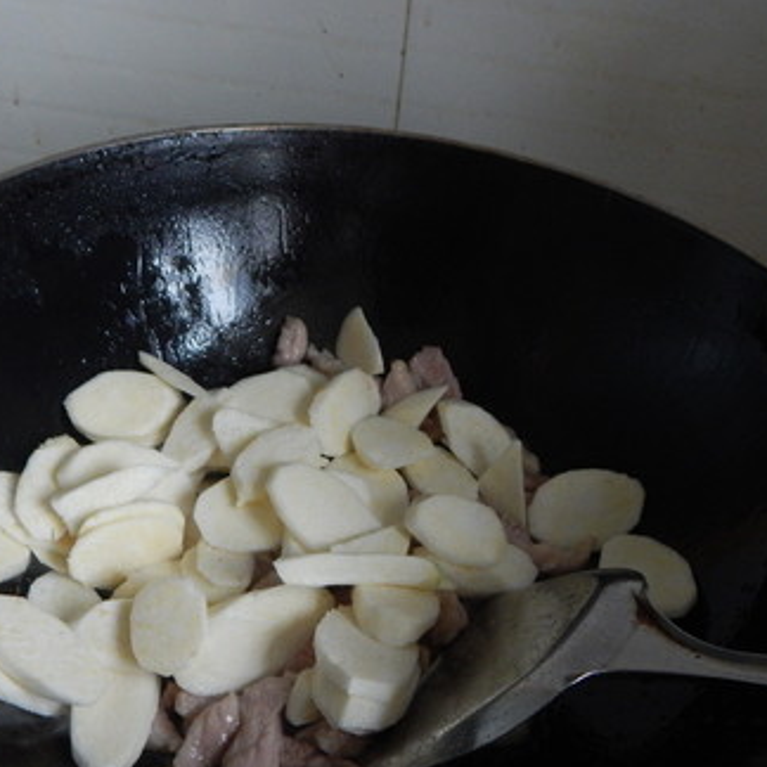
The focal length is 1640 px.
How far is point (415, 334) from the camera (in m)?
0.53
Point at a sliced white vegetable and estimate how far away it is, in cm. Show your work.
Pixel: (358, 569)
Opposite edges: (273, 566), (439, 571)
Size in pixels = √((439 - 273)² + (571 - 566)²) = 166 px
Real size ≈ 4.6 cm
Depth = focal length × real size / size in pixels = 1640 × 4.6 / 166 = 45.4 cm
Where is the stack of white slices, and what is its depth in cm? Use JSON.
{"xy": [261, 543], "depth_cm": 47.2}
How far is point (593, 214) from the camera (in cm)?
49.9
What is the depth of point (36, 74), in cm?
57.3
